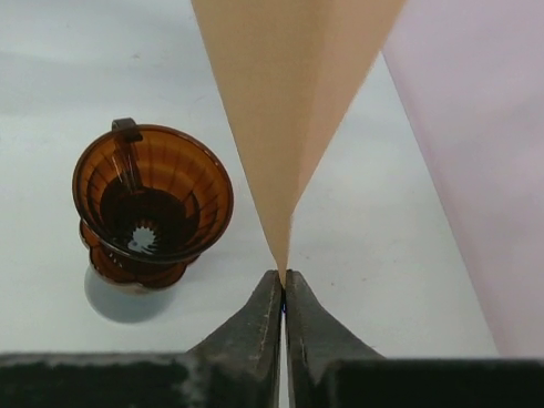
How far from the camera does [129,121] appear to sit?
0.32 m

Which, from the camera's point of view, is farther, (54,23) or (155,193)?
(54,23)

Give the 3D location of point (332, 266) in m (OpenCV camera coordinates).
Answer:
(0.080, 0.083, 0.566)

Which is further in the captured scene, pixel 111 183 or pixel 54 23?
pixel 54 23

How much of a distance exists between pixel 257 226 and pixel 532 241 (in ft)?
1.21

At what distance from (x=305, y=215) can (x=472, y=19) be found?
402 mm

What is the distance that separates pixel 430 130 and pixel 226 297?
46.4 centimetres

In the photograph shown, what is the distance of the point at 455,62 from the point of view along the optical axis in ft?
2.26

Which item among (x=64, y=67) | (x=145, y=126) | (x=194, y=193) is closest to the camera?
(x=145, y=126)

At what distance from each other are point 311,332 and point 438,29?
0.76m

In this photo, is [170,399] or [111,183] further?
[111,183]

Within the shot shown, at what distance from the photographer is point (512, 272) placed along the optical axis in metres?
0.59

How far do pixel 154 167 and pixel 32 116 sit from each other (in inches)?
10.52

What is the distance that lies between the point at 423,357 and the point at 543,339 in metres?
0.16

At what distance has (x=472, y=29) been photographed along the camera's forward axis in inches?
26.07

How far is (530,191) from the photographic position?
570mm

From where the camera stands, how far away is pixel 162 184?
13.63 inches

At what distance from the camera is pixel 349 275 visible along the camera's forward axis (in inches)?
22.39

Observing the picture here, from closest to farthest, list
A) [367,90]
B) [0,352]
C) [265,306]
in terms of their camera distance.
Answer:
1. [265,306]
2. [0,352]
3. [367,90]

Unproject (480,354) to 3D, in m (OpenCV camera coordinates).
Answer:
(0.293, 0.211, 0.585)

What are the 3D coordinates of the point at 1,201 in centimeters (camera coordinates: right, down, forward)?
(-28.0, -0.2, 45.6)

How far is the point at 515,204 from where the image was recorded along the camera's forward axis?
1.933 ft

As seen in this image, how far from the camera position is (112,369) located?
0.03 metres
